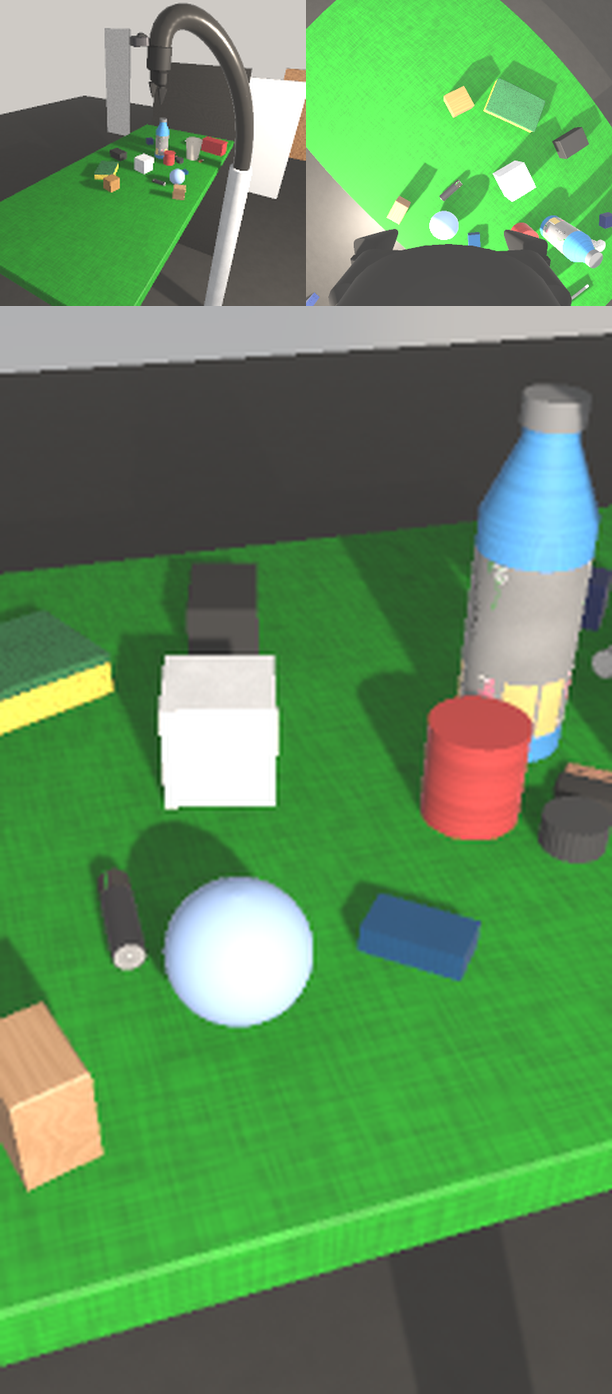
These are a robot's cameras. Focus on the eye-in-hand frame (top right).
Question: How far from the tips of my gripper is the block @ (399, 210) (centimetres)?
Answer: 28.7 centimetres

Question: sideways offset the ball vs gripper
Give it in centimetres.
Answer: 1.5 centimetres left

Question: up or down in the cam view to aim at the bottle
Answer: down

